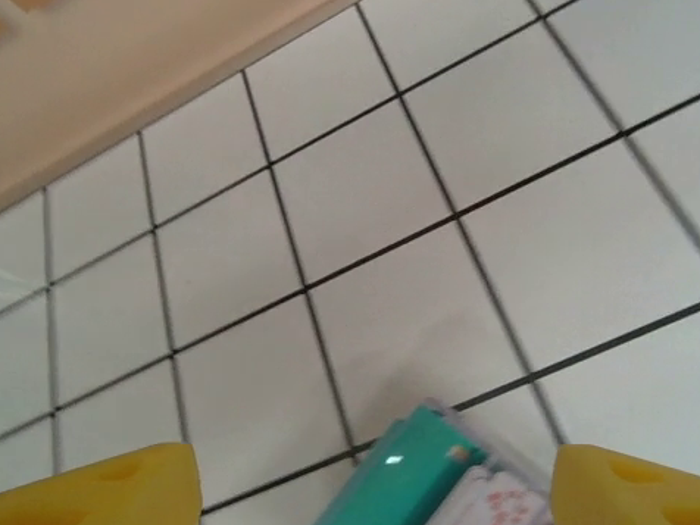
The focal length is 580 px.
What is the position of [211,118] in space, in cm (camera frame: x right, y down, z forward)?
(-10.5, -10.9, 44.2)

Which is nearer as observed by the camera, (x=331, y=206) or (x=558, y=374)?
(x=558, y=374)

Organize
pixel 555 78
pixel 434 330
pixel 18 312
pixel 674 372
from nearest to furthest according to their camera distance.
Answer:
pixel 674 372, pixel 434 330, pixel 555 78, pixel 18 312

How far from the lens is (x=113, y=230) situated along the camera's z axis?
0.441 metres

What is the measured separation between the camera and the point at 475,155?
338 mm

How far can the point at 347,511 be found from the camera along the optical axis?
0.223 m

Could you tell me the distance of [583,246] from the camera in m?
0.293

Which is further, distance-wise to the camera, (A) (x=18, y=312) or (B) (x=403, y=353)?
(A) (x=18, y=312)

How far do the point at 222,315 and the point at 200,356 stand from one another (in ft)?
0.094

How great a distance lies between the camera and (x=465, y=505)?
21.4 cm

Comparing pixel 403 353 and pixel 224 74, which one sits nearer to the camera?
pixel 403 353

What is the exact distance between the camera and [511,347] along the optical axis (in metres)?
0.290

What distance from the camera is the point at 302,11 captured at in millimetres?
445

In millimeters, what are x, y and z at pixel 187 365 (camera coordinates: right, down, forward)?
(-102, 64, 367)

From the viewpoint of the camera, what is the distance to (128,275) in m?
0.417

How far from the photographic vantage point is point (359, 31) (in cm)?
41.2

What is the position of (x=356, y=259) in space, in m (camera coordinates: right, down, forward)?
(0.004, -0.002, 0.345)

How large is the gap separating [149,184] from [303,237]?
0.151 metres

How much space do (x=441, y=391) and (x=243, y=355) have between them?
0.411 ft

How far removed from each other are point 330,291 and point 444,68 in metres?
0.161

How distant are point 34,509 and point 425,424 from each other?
6.75 inches

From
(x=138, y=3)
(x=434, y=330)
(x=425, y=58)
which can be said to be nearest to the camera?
(x=434, y=330)

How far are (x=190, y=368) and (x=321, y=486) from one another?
0.382 feet
